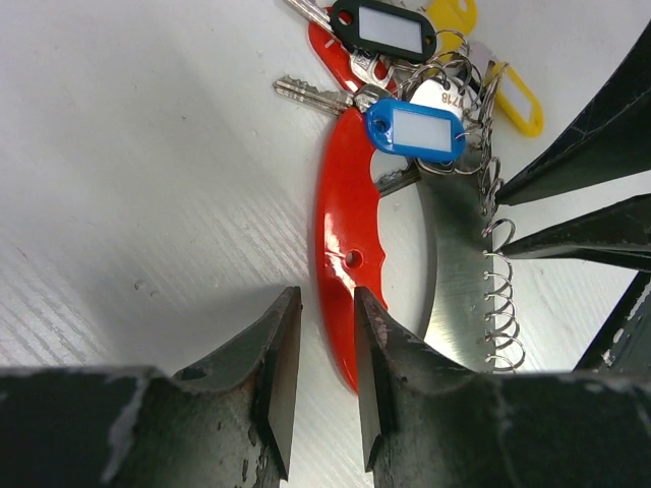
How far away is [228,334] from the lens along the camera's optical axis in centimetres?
14.0

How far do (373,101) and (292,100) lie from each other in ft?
0.109

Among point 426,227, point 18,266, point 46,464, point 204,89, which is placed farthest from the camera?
point 426,227

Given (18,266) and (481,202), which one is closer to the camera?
(18,266)

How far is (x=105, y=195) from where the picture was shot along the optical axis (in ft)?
0.402

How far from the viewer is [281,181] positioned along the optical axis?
0.148 meters

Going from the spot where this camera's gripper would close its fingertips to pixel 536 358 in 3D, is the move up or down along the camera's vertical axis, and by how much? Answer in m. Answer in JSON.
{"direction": "down", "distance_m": 0.044}

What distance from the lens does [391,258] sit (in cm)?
17.1

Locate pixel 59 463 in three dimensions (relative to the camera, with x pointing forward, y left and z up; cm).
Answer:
(2.9, 2.0, -1.6)

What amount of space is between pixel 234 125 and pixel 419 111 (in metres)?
0.074

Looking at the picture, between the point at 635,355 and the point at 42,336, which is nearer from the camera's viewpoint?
the point at 42,336

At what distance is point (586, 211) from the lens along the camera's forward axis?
23.4 centimetres

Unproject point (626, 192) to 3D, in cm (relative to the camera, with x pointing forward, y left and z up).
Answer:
(25.5, -19.1, 3.3)

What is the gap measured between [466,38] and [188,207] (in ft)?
0.494

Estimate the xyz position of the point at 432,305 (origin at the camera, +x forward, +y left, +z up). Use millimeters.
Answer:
(182, -46, -29)

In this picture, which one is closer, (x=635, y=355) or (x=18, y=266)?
(x=18, y=266)

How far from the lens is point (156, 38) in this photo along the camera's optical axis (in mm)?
129

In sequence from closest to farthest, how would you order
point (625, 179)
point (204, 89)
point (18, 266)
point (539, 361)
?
point (18, 266), point (204, 89), point (539, 361), point (625, 179)

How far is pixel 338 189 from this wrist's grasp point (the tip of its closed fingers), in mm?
40

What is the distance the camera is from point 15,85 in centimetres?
11.2

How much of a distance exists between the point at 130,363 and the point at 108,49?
9.9 cm

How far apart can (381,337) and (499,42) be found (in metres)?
0.180

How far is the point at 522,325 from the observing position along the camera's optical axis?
21.0 centimetres

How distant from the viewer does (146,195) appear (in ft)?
0.419

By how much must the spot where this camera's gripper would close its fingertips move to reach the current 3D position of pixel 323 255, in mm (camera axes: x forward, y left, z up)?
(3, 1, 14)

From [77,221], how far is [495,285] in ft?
0.595

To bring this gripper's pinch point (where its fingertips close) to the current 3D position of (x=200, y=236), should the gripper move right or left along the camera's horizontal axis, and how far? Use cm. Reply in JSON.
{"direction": "left", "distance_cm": 4.2}
